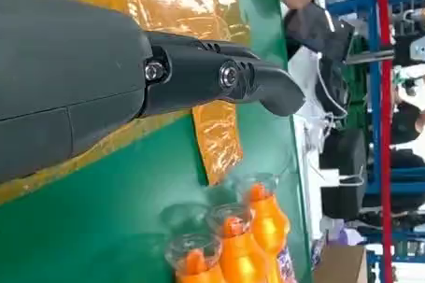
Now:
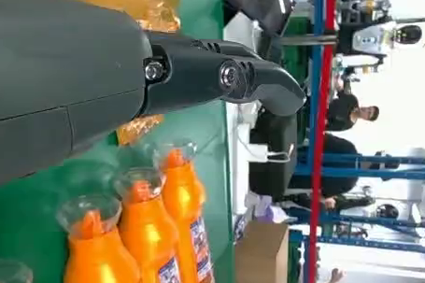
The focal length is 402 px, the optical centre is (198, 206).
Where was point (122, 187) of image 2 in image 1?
[215, 223]
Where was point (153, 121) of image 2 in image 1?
[235, 159]
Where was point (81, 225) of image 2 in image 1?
[188, 262]
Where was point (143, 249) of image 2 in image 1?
[239, 281]
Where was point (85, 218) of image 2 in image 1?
[191, 255]
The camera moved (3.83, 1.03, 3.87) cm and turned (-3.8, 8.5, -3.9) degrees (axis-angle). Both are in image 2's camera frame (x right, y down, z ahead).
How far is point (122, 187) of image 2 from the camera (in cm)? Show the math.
Match in image 1: (215, 223)
Lens distortion: small
Corrected for the turn = (215, 223) rotated by (3.8, -8.5, 3.9) degrees = (155, 195)
Parallax in x = 155 - 122 = 33 px
Pixels from centre = 155 - 198 = -43 px
Depth = (focal length * move right - pixels from centre * move ahead) / parallax = (402 * 3.83 - (-43) * 3.87) / 33 = (1539.66 - (-166.41)) / 33 = 1706.07 / 33 = 51.7 cm
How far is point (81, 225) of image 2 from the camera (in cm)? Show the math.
Match in image 1: (188, 262)
Lens distortion: small
Corrected for the turn = (188, 262) rotated by (3.8, -8.5, 3.9) degrees = (125, 233)
Parallax in x = 125 - 81 = 44 px
Pixels from centre = 125 - 198 = -73 px
Depth = (focal length * move right - pixels from centre * move ahead) / parallax = (402 * 3.83 - (-73) * 3.87) / 44 = (1539.66 - (-282.51)) / 44 = 1822.17 / 44 = 41.4 cm
